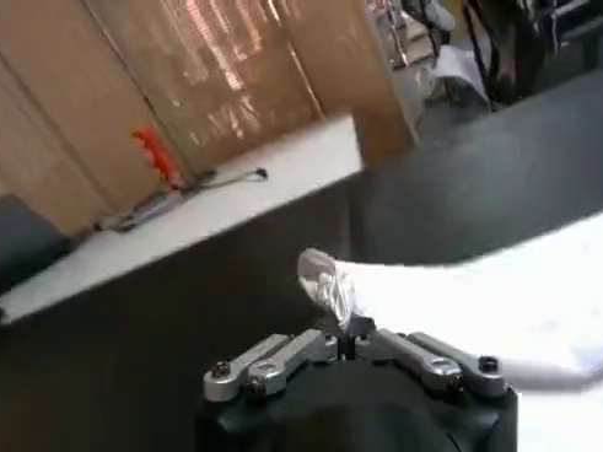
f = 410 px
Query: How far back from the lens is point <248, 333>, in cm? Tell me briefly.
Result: Point <248, 333> appears at a camera distance of 40.4 cm.
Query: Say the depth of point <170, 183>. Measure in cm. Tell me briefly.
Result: The distance between the lens and point <170, 183> is 133.5 cm.
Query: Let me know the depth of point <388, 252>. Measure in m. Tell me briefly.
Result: Along the camera's viewing axis, point <388, 252> is 0.411 m out.
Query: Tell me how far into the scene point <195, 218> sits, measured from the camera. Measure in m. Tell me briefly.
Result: The depth of point <195, 218> is 0.923 m.
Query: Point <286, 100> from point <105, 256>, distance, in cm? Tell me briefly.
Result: Taking depth into account, point <286, 100> and point <105, 256> are 70.6 cm apart.
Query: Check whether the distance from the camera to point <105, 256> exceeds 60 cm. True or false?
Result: true
